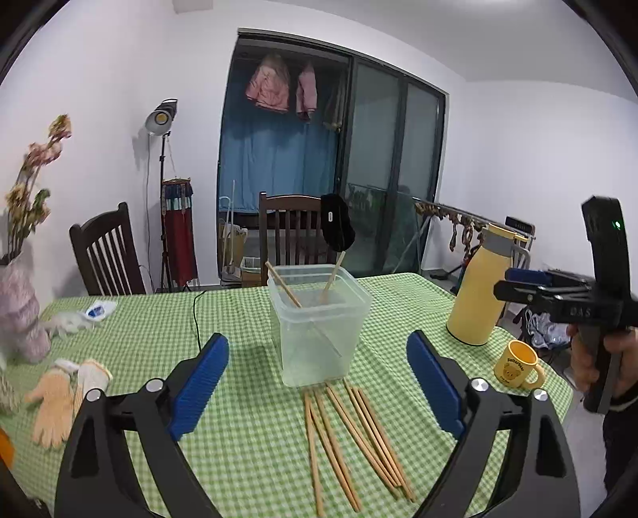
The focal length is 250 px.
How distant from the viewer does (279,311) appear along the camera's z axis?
13.39 inches

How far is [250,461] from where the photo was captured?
0.253 meters

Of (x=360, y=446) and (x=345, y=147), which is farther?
(x=345, y=147)

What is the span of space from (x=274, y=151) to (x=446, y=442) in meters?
3.281

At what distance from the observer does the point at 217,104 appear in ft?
4.698

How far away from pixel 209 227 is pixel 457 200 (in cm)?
280.8

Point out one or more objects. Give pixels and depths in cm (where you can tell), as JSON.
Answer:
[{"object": "green-and-white checked tablecloth", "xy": [247, 446], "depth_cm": 27.7}, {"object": "small yellow mug", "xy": [516, 364], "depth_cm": 36.9}, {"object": "yellow insulated jug", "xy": [480, 286], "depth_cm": 50.5}, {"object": "loose wooden chopsticks", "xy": [359, 438], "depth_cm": 30.4}, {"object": "clear plastic tub", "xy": [319, 324]}]

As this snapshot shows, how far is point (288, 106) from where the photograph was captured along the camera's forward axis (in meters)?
2.354

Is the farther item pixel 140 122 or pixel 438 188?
pixel 438 188

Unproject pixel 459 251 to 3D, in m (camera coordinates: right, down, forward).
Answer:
(1.720, -0.209, 2.591)

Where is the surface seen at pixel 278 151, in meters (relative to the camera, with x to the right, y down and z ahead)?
(-0.490, -1.533, 2.931)

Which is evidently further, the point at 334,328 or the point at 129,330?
the point at 129,330

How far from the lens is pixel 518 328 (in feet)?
5.662

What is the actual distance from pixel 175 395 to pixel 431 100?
314.1 cm

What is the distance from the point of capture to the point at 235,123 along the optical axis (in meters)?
2.565

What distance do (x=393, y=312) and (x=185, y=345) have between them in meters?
0.548

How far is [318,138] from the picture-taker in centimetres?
295.2

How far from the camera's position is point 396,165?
7.495ft
